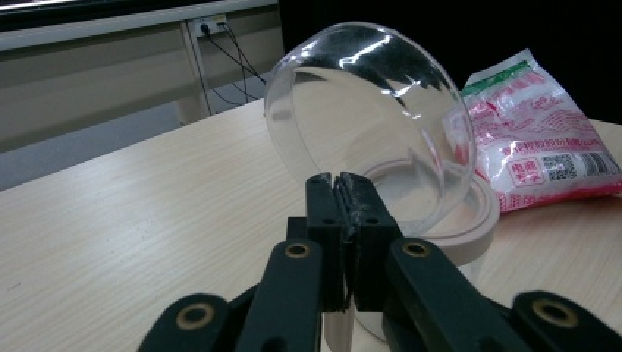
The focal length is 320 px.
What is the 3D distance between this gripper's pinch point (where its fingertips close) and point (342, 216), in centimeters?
2.4

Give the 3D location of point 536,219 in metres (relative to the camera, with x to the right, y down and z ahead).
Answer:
(0.195, 0.037, 0.274)

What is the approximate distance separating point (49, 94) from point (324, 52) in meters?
1.590

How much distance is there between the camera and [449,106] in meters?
0.107

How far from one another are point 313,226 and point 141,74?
5.203 ft

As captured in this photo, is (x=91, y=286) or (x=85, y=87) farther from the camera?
(x=85, y=87)

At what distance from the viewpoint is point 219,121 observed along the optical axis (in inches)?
20.12

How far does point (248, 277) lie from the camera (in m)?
0.247

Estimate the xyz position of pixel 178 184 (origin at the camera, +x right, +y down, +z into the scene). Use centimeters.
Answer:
(-15.3, 0.9, 36.6)

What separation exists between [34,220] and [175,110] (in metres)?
1.377

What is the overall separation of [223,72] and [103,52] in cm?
50.6

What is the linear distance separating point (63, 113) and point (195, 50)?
2.004 ft

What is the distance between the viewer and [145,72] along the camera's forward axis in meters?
1.406

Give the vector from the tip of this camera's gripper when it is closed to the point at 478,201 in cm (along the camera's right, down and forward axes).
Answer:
(7.7, 0.6, 5.0)

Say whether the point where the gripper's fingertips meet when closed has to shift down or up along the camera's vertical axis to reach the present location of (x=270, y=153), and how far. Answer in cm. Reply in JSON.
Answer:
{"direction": "up", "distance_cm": 3.7}

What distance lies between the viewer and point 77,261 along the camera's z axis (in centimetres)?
27.5

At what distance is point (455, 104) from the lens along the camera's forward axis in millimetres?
109

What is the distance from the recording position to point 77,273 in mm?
263

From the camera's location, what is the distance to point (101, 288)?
24.9cm

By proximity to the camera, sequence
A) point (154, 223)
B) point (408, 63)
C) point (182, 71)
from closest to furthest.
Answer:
point (408, 63)
point (154, 223)
point (182, 71)

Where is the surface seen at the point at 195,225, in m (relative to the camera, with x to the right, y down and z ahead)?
(-0.110, 0.047, 0.305)

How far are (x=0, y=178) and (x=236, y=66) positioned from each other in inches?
53.37

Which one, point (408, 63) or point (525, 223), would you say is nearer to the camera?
point (408, 63)

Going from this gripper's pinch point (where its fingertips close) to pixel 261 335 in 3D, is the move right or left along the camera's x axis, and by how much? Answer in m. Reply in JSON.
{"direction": "left", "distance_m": 0.017}

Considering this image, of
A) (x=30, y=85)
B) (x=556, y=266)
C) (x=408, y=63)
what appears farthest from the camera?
(x=30, y=85)

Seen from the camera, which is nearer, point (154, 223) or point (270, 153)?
point (154, 223)

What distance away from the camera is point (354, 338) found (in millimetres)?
201
